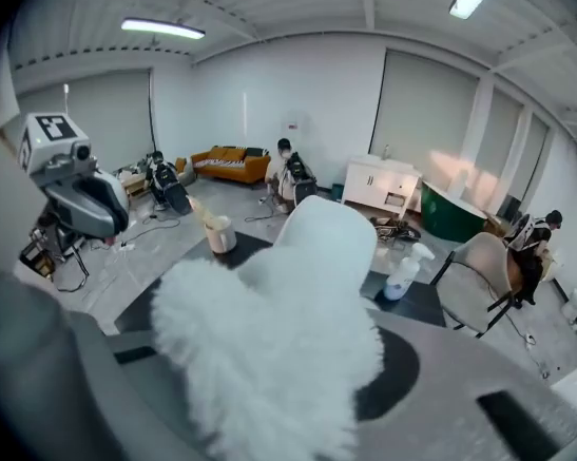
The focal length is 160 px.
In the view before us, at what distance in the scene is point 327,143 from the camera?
133.33 inches

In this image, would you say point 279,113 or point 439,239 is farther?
point 279,113

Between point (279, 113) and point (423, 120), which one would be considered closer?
point (423, 120)

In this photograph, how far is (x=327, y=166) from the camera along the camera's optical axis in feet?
11.946

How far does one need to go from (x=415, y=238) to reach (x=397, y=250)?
507 millimetres

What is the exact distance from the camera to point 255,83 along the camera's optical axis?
10.537 feet

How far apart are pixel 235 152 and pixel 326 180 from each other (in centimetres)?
252.1

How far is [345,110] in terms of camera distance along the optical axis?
2.864 m

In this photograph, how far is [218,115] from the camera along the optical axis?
13.058 feet

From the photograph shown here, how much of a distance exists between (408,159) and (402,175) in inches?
38.83

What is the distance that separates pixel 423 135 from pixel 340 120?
5.933ft

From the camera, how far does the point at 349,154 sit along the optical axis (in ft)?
10.837

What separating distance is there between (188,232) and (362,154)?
3.674 m

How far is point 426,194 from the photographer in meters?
2.454

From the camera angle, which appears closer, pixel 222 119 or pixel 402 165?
pixel 402 165

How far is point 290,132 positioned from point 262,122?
830mm

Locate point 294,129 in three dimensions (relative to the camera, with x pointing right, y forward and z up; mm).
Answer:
(139, 3498, 2400)

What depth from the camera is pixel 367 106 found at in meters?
2.647

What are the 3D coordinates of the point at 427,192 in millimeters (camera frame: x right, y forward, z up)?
(2563, 2417, 706)

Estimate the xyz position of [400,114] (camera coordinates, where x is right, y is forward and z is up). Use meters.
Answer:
(2.272, 2.525, 2.387)

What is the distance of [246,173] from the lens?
3.684m
